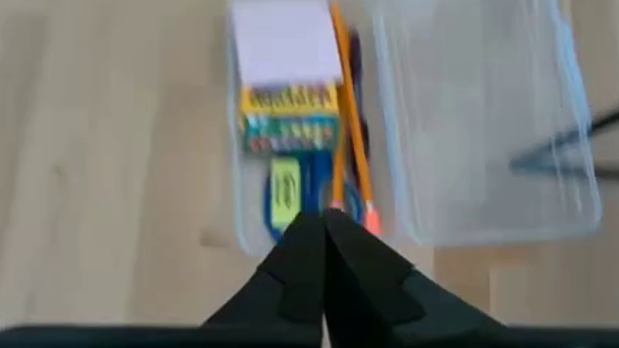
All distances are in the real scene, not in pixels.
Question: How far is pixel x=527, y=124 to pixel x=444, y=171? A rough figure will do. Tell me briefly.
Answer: The straight-line distance between pixel x=527, y=124 and pixel x=444, y=171 is 97mm.

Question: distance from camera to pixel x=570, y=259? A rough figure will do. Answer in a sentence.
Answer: The distance between the camera and pixel x=570, y=259 comes out to 422mm.

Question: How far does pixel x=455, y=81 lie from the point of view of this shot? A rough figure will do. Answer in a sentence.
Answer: From where the picture was taken, pixel x=455, y=81 is about 426mm away.

